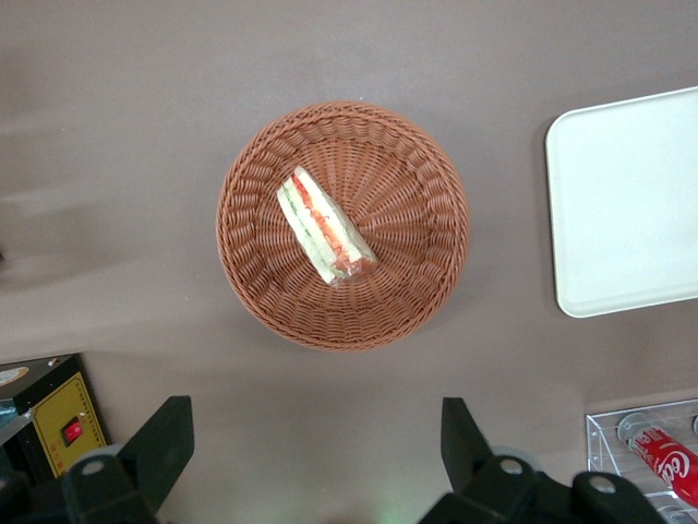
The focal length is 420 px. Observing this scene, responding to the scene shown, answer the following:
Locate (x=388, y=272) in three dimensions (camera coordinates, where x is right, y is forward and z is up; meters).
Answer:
(0.047, 0.543, -0.006)

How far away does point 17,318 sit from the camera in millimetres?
578

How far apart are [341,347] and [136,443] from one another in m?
0.42

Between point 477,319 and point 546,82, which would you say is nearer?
point 546,82

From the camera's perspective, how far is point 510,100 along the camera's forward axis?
1.658ft

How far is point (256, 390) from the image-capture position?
603 millimetres

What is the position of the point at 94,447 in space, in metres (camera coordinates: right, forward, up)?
(-0.358, 0.584, -0.249)

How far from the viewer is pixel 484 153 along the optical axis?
0.52 m

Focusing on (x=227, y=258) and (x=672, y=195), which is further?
(x=672, y=195)

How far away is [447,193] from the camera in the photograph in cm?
48.3

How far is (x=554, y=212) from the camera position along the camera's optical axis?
534mm

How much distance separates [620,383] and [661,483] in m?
0.18

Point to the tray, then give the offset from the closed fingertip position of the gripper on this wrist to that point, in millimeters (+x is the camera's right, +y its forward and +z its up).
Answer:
(627,207), offset (363, 371, 128)

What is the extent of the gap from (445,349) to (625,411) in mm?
280

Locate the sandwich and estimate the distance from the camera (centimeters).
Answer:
(325, 227), 44.4 centimeters

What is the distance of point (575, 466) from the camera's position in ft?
2.07

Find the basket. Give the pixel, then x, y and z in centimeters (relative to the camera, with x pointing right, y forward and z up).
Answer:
[425, 295], at (9.1, 52.2, -3.4)

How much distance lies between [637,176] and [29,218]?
2.543 feet

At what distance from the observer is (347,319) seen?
0.55m

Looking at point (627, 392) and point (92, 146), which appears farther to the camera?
point (627, 392)
